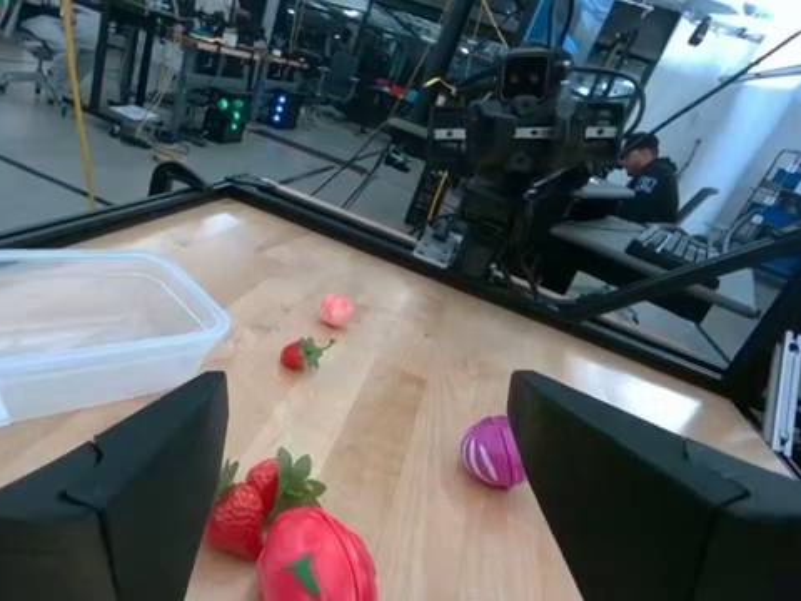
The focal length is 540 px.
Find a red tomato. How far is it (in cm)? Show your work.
Pixel: (314, 561)
Edge pixels: (261, 554), (369, 554)
Apparent span = 369 − 261 = 108 px
Actual span ≈ 4.6 cm
Depth = focal length × actual span / apparent span = 540 × 4.6 / 108 = 23.0 cm
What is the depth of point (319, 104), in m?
4.588
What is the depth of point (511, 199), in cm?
67.2
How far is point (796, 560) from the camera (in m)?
0.050
